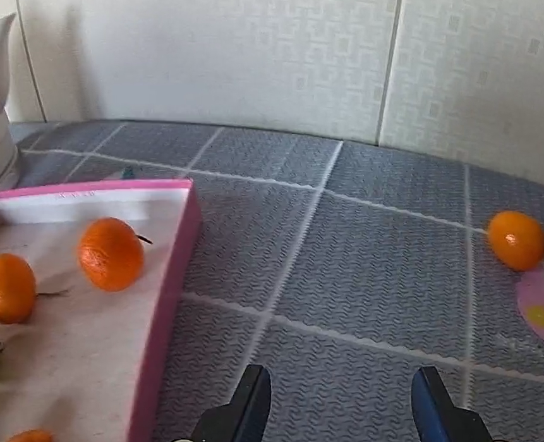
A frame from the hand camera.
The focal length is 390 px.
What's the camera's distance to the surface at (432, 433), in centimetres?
7.7cm
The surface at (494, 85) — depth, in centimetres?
25.0cm
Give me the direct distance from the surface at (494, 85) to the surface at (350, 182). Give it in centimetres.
13.8cm
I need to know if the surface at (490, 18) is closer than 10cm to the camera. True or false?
False
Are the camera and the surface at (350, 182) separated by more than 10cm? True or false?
True
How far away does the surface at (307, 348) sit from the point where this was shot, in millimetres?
177mm
